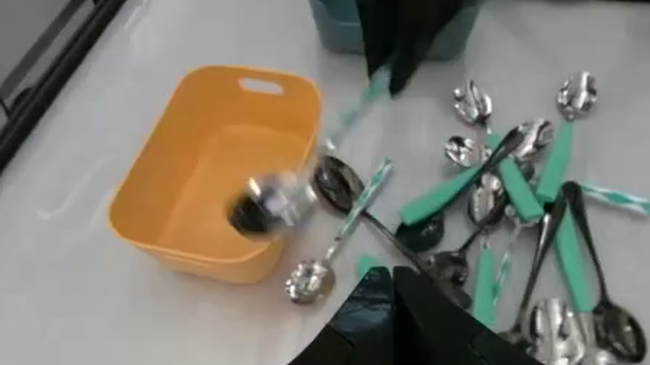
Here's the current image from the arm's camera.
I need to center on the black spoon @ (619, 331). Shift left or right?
Right

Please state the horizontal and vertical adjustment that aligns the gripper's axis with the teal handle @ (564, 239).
19.3 cm right, 11.2 cm down

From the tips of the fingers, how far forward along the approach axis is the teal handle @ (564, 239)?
~29.4 cm

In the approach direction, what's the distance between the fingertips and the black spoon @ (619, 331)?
~22.1 cm

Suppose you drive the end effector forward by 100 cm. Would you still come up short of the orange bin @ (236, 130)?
No

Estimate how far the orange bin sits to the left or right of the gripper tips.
12.7 cm left

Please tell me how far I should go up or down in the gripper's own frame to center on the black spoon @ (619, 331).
16.1 cm down

